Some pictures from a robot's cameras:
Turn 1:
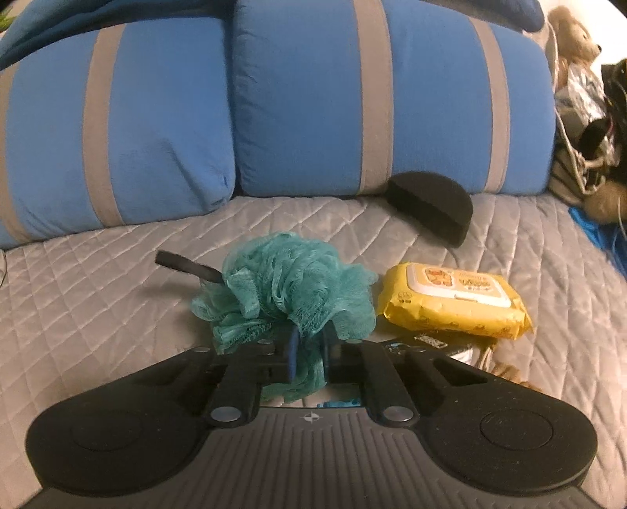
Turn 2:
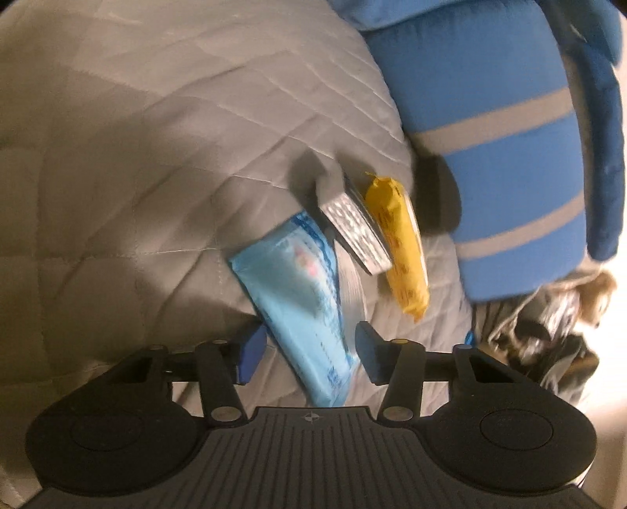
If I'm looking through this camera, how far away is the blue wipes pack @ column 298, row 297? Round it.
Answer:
approx. 6 inches
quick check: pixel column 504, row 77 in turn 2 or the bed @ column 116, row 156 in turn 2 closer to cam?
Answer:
the bed @ column 116, row 156 in turn 2
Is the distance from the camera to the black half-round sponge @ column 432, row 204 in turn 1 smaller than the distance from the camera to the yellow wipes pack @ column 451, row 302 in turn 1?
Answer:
no
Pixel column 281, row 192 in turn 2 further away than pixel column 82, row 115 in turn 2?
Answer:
yes
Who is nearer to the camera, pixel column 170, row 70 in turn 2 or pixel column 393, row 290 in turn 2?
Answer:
pixel column 170, row 70 in turn 2
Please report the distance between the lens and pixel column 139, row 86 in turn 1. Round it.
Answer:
approx. 11 inches
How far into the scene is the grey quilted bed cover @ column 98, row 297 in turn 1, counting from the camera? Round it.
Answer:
approx. 10 inches
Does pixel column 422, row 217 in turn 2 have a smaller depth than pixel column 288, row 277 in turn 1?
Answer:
no
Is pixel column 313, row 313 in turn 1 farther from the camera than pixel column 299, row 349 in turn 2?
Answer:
no
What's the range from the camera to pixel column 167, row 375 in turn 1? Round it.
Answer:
approx. 3 inches
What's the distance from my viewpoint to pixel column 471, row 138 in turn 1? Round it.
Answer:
approx. 14 inches
